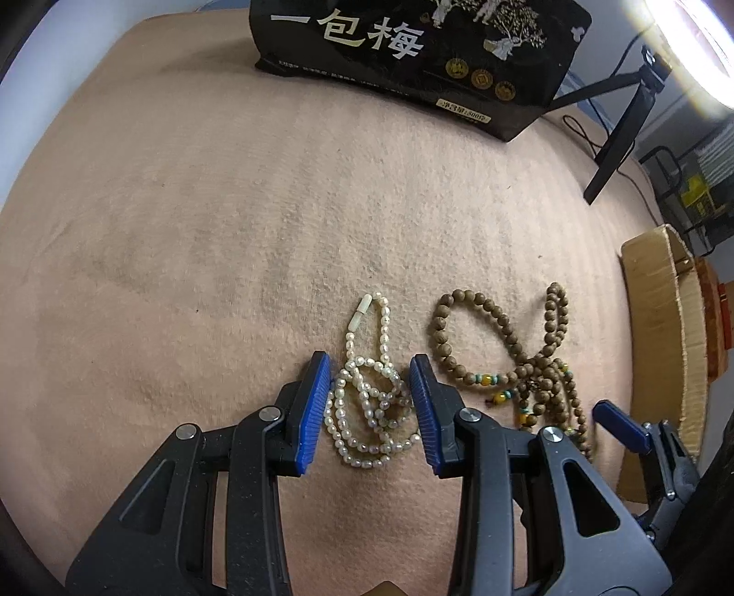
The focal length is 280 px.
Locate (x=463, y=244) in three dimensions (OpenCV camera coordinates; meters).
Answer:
(0.054, -0.025, 0.152)

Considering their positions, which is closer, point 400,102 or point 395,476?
point 395,476

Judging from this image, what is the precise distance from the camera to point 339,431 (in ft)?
0.361

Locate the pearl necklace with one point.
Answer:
(367, 404)

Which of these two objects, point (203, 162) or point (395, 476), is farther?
point (203, 162)

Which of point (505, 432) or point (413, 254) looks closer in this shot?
point (505, 432)

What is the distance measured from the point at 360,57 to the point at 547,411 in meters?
0.267

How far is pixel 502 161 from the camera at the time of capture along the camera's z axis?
189 mm

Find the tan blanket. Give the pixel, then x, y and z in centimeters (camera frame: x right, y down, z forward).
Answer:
[183,229], at (-9.3, -3.0, 11.8)

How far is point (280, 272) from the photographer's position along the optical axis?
125 millimetres

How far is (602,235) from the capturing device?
0.204 meters

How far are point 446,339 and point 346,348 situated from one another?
0.047m

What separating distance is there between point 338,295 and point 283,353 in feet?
0.117

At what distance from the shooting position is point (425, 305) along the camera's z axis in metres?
0.136

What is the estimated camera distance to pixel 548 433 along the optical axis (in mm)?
63

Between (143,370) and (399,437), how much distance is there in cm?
12.2

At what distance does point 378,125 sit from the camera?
16.8 centimetres

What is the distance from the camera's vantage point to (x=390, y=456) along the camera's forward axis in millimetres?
111

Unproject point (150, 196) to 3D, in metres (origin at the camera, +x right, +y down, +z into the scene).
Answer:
(-0.122, -0.052, 0.118)
